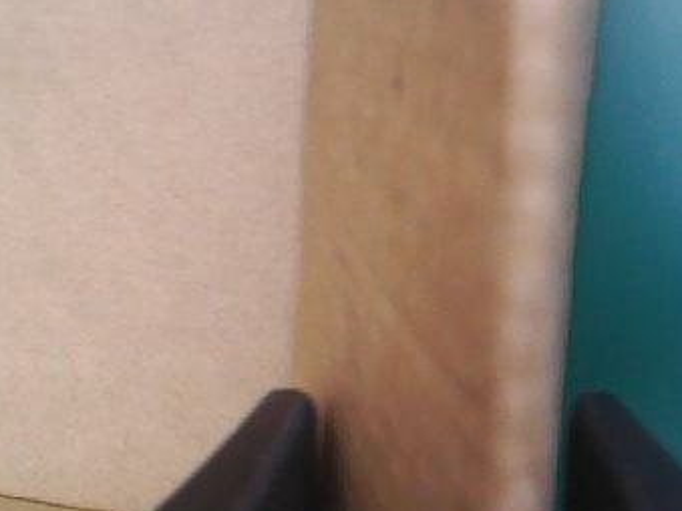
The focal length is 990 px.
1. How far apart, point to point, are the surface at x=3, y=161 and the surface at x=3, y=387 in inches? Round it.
2 in
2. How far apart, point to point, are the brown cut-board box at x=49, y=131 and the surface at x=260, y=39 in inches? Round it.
2 in
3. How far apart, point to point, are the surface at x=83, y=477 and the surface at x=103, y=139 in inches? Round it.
3 in
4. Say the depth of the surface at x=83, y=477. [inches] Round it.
8 in
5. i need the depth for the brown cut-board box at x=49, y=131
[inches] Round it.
8 in
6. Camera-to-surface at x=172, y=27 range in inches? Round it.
7 in
